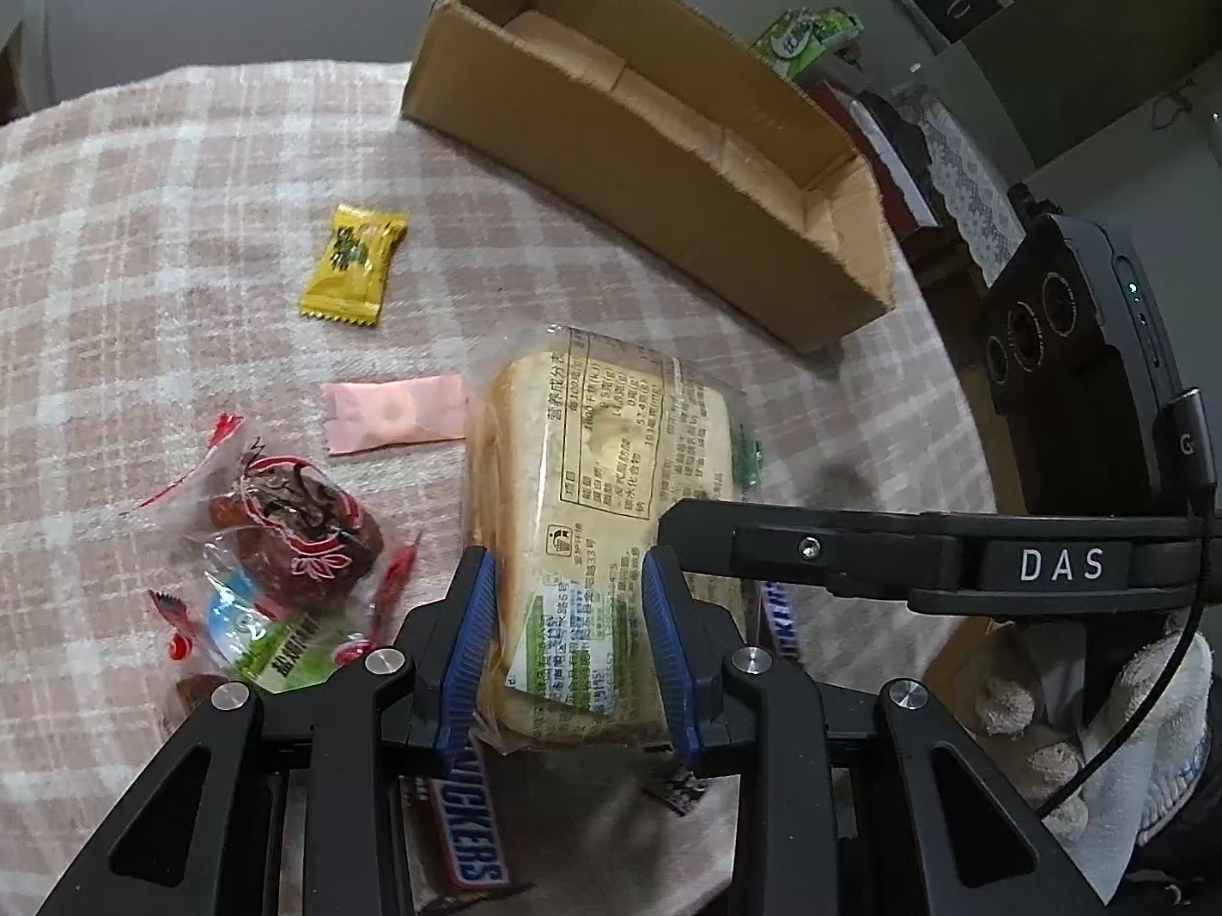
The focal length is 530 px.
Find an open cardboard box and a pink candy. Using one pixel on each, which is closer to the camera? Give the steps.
Open cardboard box: pixel (669, 198), depth ≈ 20.7 cm
Pink candy: pixel (394, 413), depth ≈ 16.2 cm
Compare the depths: 16.2 < 20.7
Closer: pink candy
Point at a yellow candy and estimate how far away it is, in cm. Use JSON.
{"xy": [351, 267], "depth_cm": 16.4}
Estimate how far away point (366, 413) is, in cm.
15.7
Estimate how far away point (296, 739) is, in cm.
6.1
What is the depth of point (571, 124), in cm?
18.5
